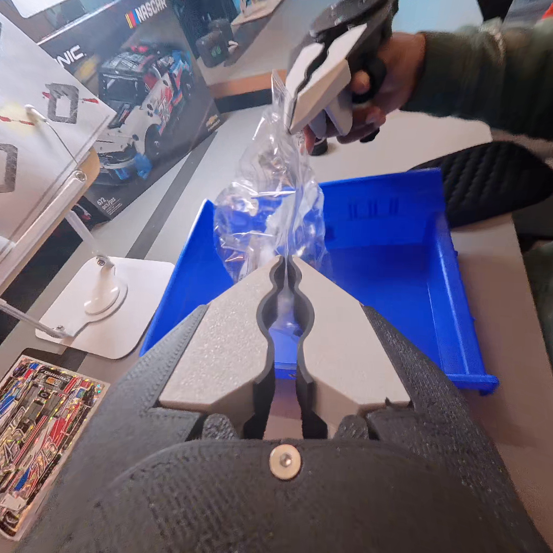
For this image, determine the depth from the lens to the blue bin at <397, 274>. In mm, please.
Approximately 326mm.
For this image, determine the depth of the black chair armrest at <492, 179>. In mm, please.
Approximately 341mm.
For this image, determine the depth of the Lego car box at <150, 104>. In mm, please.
Approximately 570mm.
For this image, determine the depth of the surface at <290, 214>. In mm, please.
Approximately 151mm.
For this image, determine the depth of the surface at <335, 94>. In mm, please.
Approximately 208mm.
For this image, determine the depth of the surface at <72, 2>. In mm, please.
Approximately 496mm.
